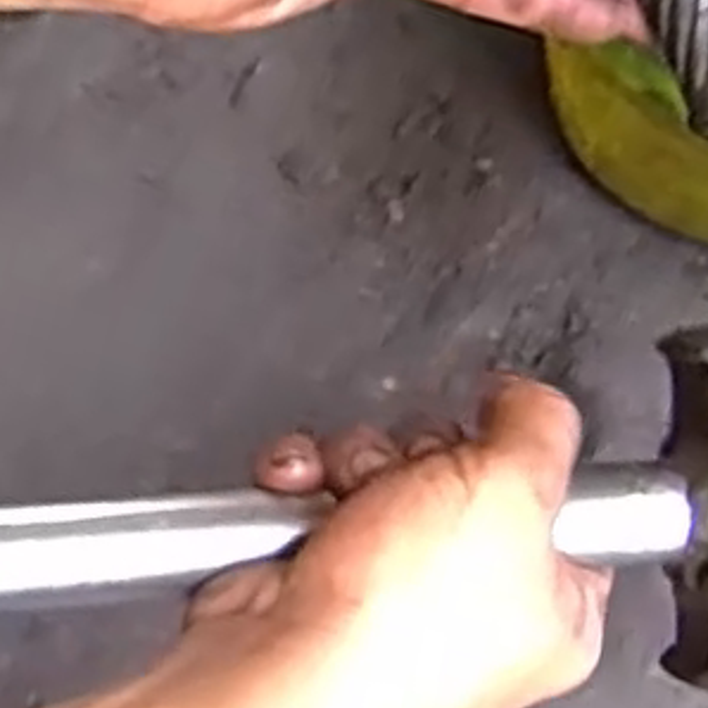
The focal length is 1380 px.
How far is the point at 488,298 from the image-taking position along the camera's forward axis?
476 millimetres

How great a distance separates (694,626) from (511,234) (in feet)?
0.589

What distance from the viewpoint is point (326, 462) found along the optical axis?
322mm

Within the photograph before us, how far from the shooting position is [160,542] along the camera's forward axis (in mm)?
314

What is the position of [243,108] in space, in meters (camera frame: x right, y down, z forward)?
(-0.042, -0.091, 0.525)

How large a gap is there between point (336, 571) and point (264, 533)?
40 mm

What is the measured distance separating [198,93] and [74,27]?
5.8cm

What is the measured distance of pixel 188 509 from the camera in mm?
317

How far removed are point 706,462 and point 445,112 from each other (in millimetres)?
221

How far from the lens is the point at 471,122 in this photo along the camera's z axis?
1.705ft

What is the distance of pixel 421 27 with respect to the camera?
21.55 inches

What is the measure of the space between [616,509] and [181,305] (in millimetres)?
188

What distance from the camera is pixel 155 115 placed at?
522 mm

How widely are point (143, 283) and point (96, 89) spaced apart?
0.315 ft

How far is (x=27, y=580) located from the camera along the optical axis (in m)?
0.305

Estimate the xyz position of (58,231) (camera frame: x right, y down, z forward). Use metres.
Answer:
(-0.105, -0.043, 0.489)

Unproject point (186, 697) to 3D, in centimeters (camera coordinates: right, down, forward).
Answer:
(-3.3, 6.8, 26.7)

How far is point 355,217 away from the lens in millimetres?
493
